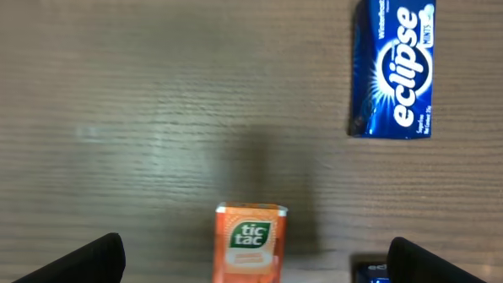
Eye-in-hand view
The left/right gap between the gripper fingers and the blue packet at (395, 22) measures 70 mm to the right.
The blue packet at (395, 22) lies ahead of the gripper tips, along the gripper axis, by 92 mm.
